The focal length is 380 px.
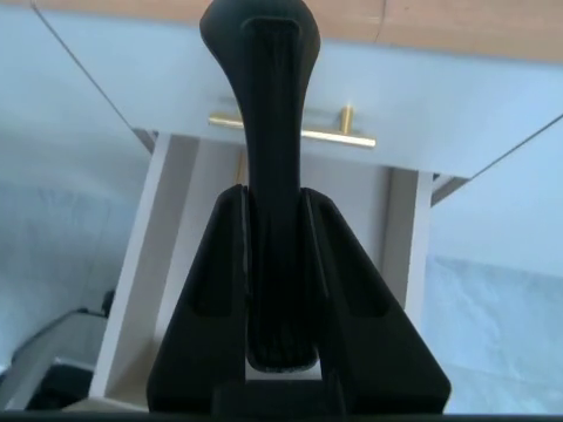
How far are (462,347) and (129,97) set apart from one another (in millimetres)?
880

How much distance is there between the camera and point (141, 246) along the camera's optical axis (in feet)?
1.49

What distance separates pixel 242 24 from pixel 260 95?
0.03 m

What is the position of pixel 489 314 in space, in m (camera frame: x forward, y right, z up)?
(0.914, 0.470, -0.237)

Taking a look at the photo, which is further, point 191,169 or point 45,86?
point 191,169

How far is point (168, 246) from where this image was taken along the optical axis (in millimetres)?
555

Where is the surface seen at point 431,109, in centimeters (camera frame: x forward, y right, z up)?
(32.2, 12.0, 8.2)

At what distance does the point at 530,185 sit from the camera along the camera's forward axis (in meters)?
0.45

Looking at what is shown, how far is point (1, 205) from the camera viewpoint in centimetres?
96.8

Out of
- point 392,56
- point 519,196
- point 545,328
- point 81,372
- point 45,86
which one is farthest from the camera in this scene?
point 545,328

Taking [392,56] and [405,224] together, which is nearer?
[392,56]

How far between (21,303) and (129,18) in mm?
975

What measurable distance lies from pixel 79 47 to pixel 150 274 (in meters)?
0.31

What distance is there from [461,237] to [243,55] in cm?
67.2

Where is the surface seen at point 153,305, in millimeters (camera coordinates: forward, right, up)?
(534, -186, -136)

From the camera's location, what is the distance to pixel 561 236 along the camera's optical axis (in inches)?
24.50

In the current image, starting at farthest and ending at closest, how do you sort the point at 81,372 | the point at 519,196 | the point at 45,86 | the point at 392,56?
the point at 81,372
the point at 519,196
the point at 45,86
the point at 392,56

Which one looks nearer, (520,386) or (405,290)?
(405,290)

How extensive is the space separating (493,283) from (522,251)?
0.20 metres

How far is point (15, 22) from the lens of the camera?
264 millimetres

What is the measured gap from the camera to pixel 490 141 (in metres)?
0.36

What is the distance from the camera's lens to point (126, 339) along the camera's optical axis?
0.45 m

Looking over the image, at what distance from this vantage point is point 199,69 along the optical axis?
11.88 inches
